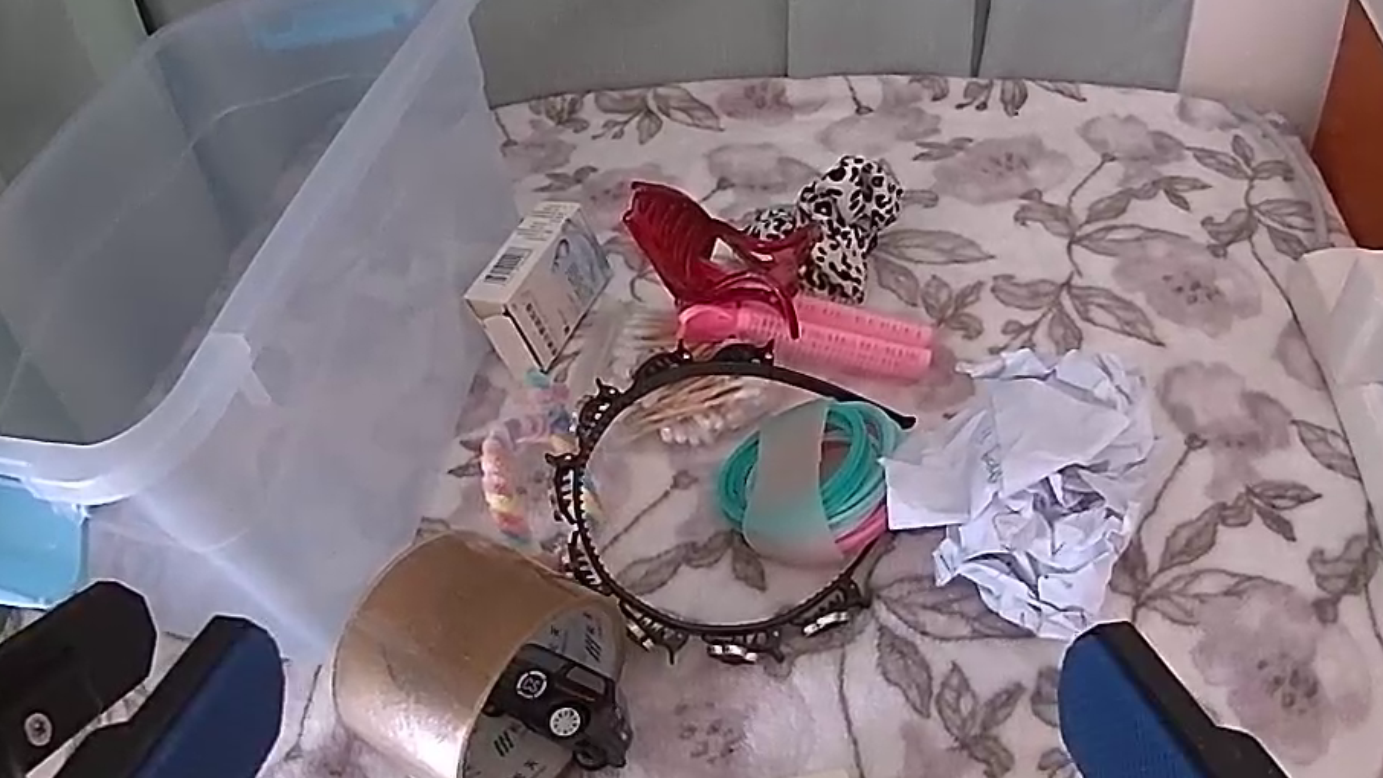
<question>Is the sign of range_to(the pink roller) minus range_to(the brown tape roll) positive or negative?
[1] negative
[2] positive</question>
<answer>2</answer>
<question>Taking the top-left corner as the origin, which would have the maximum y pixel coordinate, the black studded headband or the pink roller?
[1] the pink roller
[2] the black studded headband</question>
<answer>2</answer>
<question>Suppose a detector swapped the horizontal pixel positions of the brown tape roll and the black studded headband, with x growing rightward. Would the x-value it gives the brown tape roll be too large or too small?
[1] too small
[2] too large</question>
<answer>2</answer>
<question>If you're looking at the brown tape roll in the image and want to look at the black studded headband next, which way do you shift your gaze, left or right?
[1] right
[2] left</question>
<answer>1</answer>
